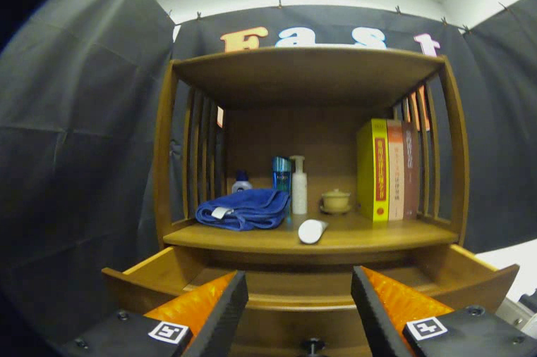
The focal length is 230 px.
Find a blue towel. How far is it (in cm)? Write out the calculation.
Position in the image: (257, 205)
Edge pixels: (195, 213), (286, 206)
Apparent size = √((286 − 195)² + (213 − 206)²) = 91 px
Actual size ≈ 20.5 cm
Distance = focal length × actual size / apparent size = 230 × 20.5 / 91 = 51.8 cm
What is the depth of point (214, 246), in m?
0.36
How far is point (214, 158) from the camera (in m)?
0.62
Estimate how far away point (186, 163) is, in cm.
46.8
